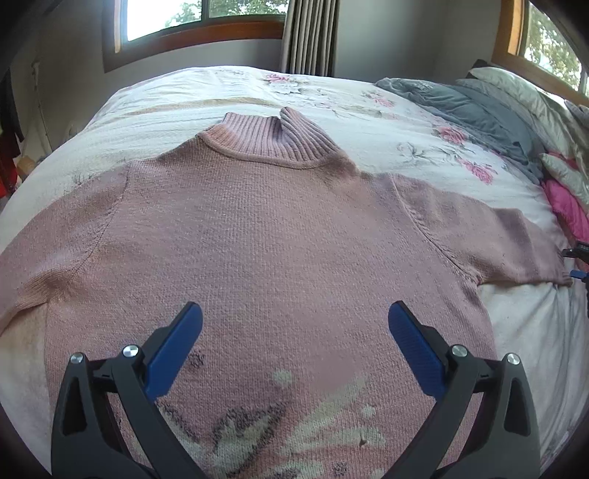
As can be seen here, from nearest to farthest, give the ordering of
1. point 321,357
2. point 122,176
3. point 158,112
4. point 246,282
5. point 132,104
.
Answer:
point 321,357 < point 246,282 < point 122,176 < point 158,112 < point 132,104

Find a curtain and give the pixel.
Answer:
(309, 37)

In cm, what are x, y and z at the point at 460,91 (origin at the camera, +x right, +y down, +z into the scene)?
(76.5, -70.2, 66.6)

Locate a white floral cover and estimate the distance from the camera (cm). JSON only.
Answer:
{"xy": [387, 122], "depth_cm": 46.7}

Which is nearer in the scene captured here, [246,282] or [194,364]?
[194,364]

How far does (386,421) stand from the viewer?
0.115m

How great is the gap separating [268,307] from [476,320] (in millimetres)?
211

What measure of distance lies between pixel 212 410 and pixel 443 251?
26.4cm

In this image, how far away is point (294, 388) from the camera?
122 mm

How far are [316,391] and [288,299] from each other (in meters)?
0.068

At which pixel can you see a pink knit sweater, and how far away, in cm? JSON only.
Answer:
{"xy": [279, 235], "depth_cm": 19.1}

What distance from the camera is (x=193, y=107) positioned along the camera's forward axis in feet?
1.239

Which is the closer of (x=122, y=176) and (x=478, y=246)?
(x=122, y=176)

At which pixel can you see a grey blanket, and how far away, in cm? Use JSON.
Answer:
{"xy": [459, 107], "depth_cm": 63.0}

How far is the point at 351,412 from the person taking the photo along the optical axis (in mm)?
118

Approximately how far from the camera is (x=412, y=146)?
373mm

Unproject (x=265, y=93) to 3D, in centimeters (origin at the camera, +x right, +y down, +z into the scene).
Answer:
(-9.3, -44.7, 56.9)

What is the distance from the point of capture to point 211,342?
129 mm

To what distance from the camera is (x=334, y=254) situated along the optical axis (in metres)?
0.195

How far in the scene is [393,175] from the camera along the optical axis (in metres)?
0.284

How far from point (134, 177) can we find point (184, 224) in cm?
10.1
